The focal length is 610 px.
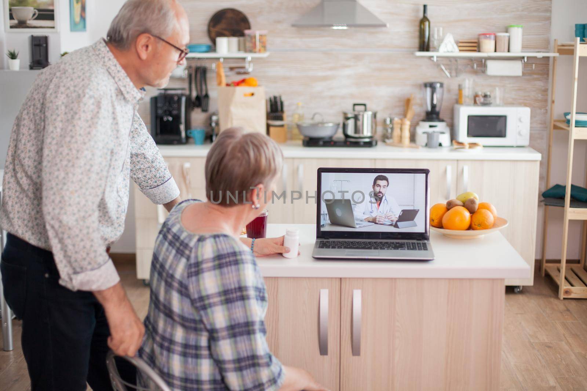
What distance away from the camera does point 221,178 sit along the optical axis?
1.40 meters

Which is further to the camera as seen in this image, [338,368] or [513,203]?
[513,203]

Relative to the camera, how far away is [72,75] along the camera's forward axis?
142cm

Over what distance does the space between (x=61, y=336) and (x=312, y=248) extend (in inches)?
33.2

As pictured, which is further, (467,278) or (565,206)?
(565,206)

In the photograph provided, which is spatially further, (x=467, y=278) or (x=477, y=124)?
(x=477, y=124)

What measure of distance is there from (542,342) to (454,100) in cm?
177

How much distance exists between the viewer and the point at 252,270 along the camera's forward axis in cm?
133

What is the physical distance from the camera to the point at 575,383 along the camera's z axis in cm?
266

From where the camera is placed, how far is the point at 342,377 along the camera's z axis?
1.94 m

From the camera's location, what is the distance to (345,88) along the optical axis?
4.19 m

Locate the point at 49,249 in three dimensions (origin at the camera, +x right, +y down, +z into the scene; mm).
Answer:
(-607, 133, 1516)

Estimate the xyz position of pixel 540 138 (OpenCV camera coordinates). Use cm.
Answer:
(167, -39, 411)

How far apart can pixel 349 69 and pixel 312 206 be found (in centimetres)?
103

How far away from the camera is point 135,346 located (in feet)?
4.64

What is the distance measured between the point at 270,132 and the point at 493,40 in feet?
5.11

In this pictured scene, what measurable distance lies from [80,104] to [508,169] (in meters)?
2.89

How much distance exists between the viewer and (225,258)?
131cm

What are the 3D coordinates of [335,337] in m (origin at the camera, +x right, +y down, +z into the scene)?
(0.13, 0.45, 1.92)

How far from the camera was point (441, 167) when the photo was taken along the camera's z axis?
3682 mm

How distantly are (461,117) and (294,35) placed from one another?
1.24 m
